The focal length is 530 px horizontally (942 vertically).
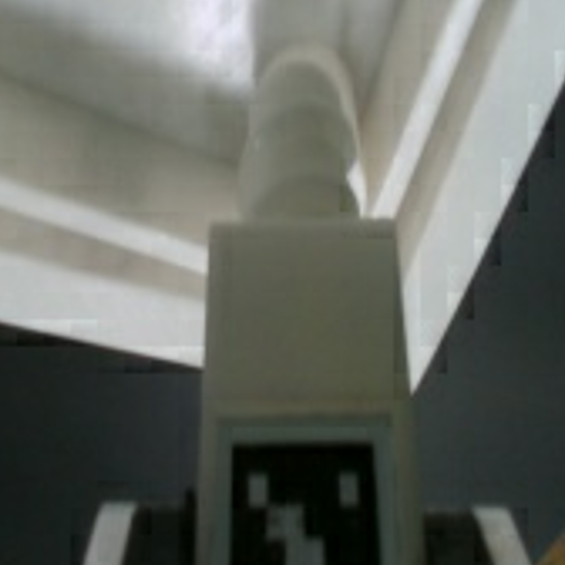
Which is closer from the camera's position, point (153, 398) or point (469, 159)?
point (469, 159)

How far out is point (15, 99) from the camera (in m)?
0.164

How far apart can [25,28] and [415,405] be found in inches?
7.31

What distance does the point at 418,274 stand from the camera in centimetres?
17.0

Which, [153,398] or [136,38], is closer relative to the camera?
[136,38]

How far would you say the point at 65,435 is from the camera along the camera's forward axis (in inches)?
9.88

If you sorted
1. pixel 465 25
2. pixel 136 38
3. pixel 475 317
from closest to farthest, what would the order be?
pixel 465 25
pixel 136 38
pixel 475 317

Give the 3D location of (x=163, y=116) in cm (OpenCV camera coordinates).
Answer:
(-4.0, -3.1, 17.5)

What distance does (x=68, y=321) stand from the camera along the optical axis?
0.174 metres

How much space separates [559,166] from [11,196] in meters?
0.183

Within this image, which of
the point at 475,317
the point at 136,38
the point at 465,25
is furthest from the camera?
the point at 475,317

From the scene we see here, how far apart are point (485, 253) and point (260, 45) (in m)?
0.104

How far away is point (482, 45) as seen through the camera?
13.9 centimetres

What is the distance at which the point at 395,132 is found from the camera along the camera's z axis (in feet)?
0.516

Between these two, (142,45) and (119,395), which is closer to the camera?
(142,45)

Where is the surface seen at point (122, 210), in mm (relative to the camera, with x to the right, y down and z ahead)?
(-50, -13, 163)

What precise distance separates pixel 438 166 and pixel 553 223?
7.7cm

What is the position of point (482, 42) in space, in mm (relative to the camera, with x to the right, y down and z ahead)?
(52, -35, 139)

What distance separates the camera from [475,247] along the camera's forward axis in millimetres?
165

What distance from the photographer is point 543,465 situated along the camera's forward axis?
0.282 m

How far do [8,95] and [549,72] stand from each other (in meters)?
0.156

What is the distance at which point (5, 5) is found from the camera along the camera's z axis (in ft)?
0.507

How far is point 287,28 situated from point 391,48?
3.2 centimetres
